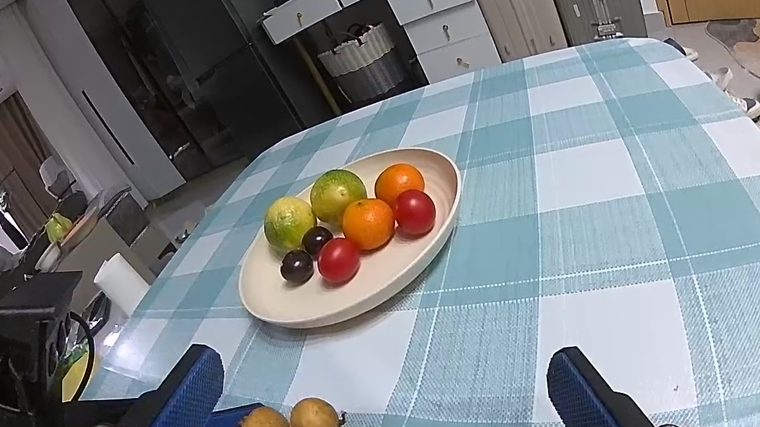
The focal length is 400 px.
width of the red tomato at (415, 209) in scene	2.9 cm.
3D distance between the plate at (268, 298) and the paper roll at (122, 284)	44.3 cm.
the red tomato at (415, 209) depth estimate	27.0 cm.
